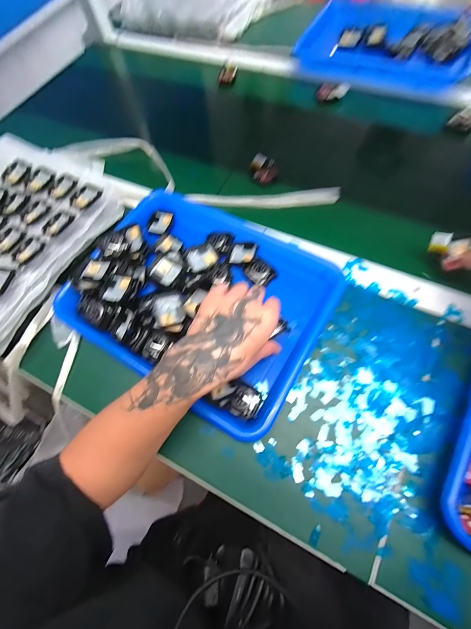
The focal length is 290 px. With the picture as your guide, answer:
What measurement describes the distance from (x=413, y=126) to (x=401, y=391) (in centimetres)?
57.5

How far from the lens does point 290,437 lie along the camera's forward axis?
33.0cm

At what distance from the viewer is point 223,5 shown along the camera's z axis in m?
0.642

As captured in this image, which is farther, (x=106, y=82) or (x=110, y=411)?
(x=106, y=82)

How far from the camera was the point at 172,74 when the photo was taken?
830mm

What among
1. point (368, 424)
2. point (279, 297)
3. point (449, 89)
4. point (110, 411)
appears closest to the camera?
point (110, 411)

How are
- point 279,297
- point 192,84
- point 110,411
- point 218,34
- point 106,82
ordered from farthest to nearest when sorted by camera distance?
1. point 192,84
2. point 106,82
3. point 218,34
4. point 279,297
5. point 110,411

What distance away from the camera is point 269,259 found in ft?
1.349

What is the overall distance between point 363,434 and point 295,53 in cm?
71.1

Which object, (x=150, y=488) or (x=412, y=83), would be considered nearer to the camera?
(x=412, y=83)

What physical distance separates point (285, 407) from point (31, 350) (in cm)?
35.0

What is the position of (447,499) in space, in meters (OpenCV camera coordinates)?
(0.197, 0.172, 0.270)

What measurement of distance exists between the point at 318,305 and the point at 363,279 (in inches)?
3.10

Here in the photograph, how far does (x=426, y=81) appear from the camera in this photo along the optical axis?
53.7 cm

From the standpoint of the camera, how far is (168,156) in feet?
3.246

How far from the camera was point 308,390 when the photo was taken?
34.7cm

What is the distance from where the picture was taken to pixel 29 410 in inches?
34.13

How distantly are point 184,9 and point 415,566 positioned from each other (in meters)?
1.074

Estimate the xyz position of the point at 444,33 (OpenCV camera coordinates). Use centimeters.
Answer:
(40.3, -54.2, 56.1)

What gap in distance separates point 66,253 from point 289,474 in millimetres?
419

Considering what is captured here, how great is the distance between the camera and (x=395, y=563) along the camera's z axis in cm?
27.7

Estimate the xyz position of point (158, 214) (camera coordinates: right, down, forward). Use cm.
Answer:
(-12.3, -15.9, 46.3)

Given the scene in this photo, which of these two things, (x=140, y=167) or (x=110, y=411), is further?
(x=140, y=167)
